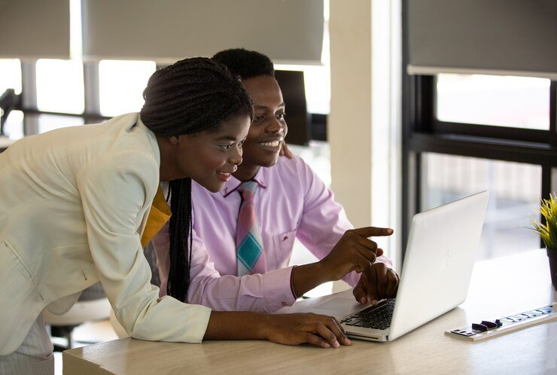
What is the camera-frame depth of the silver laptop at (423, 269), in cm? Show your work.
Edge pixels: (332, 315), (487, 191)
Physical size across the view ≈ 37.3 cm
Size in the image = sqrt((487 - 332)^2 + (315 - 191)^2) = 198 px
Focal length ≈ 1630 px
Distance = focal length * physical size / size in the image = 1630 * 37.3 / 198 = 307.1 cm
